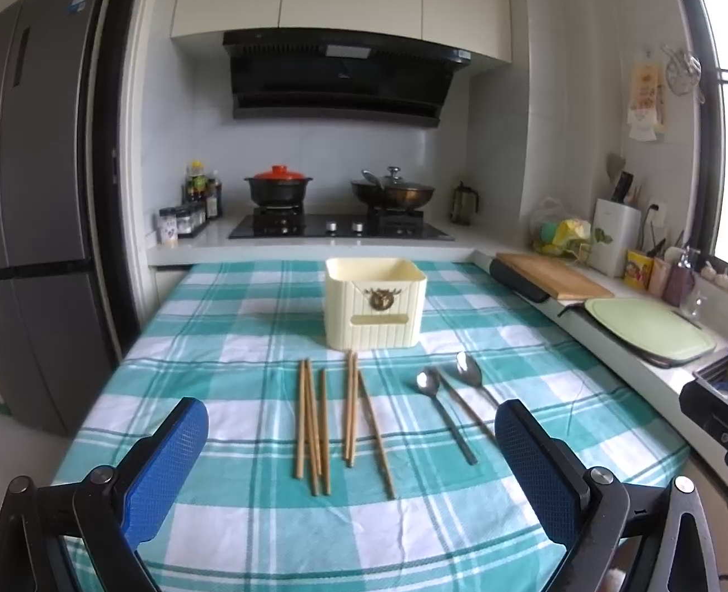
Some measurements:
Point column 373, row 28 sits 91.5 cm from the camera.
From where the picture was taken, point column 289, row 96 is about 119.0 cm away.
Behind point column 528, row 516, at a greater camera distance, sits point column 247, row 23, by 55.7 cm.
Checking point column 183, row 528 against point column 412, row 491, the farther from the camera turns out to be point column 412, row 491.
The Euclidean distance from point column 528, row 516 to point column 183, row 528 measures 34.4 cm.
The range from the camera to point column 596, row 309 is 62.0 cm.
